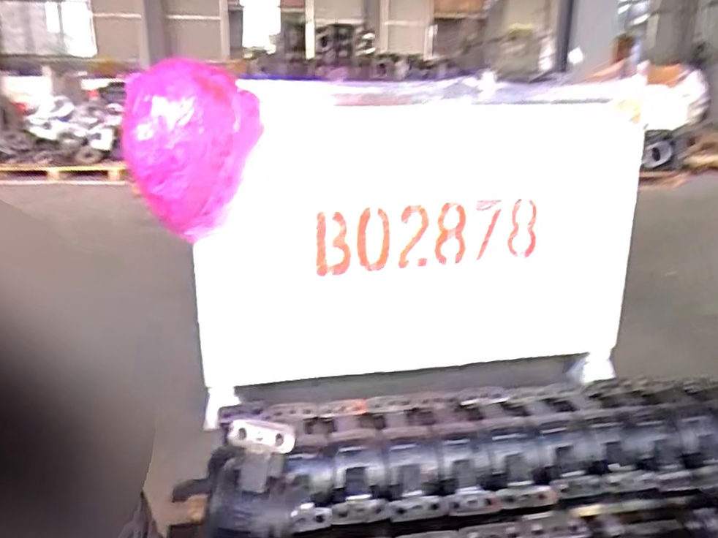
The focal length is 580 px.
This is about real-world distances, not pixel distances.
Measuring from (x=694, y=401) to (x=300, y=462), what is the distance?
0.703 metres

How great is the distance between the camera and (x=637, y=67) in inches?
48.20

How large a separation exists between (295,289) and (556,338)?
64.4 cm

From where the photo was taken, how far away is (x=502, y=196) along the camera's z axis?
129.1cm

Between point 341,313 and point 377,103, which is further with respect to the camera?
point 341,313

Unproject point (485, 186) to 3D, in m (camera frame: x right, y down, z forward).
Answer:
(0.275, -0.180, 1.252)

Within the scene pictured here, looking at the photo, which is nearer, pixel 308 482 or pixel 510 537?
pixel 510 537

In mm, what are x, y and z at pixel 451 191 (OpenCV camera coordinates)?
(202, -168, 1261)

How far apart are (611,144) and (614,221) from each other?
21.1 cm

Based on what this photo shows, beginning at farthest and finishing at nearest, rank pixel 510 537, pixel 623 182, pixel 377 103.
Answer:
1. pixel 623 182
2. pixel 377 103
3. pixel 510 537

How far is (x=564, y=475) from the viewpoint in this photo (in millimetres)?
898

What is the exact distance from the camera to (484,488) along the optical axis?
0.867 m

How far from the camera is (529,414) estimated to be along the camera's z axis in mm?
989

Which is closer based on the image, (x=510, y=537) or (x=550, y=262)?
(x=510, y=537)

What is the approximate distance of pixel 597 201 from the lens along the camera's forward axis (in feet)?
4.650

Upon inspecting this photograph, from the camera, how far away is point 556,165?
1.353 metres

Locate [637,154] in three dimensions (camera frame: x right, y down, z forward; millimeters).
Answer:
(661, -271, 1369)

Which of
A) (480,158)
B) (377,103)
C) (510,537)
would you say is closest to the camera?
(510,537)

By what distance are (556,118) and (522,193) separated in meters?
0.176

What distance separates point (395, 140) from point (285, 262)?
35.6cm

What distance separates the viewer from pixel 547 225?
1.386m

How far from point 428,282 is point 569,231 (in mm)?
394

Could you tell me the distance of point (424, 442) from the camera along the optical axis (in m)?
0.903
